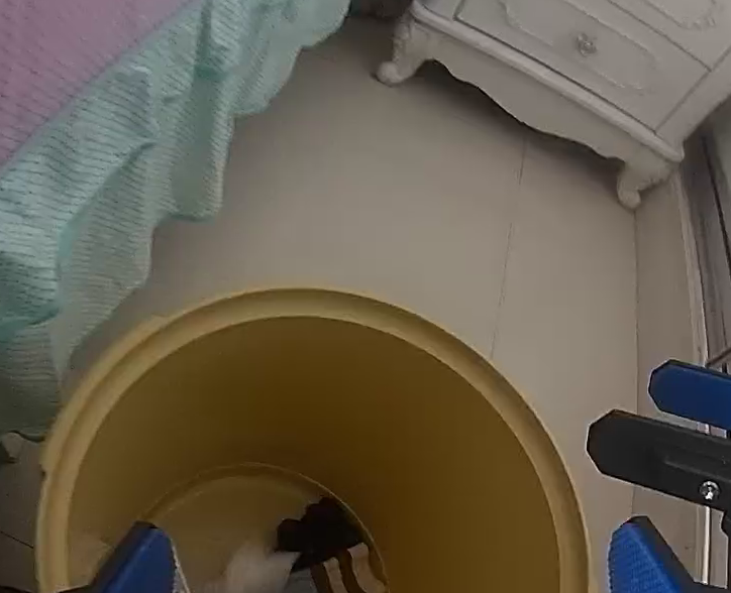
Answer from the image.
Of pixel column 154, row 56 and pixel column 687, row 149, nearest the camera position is pixel column 154, row 56.
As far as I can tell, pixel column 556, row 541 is 32.1 cm from the camera.
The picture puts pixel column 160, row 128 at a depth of 38.5 cm.
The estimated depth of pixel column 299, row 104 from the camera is 84.3 cm.
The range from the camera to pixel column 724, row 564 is 51.1 cm.
